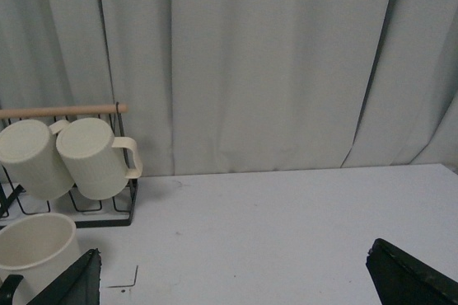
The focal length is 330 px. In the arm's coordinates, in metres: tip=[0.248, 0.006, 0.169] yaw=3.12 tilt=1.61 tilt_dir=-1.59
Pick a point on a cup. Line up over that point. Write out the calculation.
Cup: at (89, 147)
Going straight down, the gripper lands: below the picture
Offset right in the picture ~ -0.150 m
Offset up in the picture ~ 0.318 m
Picture right, in the arm's axes = (cos(yaw), sin(yaw)) = (cos(3.12), sin(3.12)) = (-1.000, 0.022)
Picture up, in the arm's axes = (-sin(yaw), cos(yaw)) = (-0.022, -1.000)
Move = offset right * picture right + offset up * picture up = -0.150 * (-1.000, 0.022) + 0.318 * (-0.022, -1.000) = (0.143, -0.321) m
Goal = tip + move = (0.248, 0.006) + (0.143, -0.321) = (0.391, -0.315) m
Distance to move = sqrt(0.143**2 + (-0.321)**2) = 0.351 m
Lined up before moving (within 0.02 m)? 0.351 >= 0.02, so no
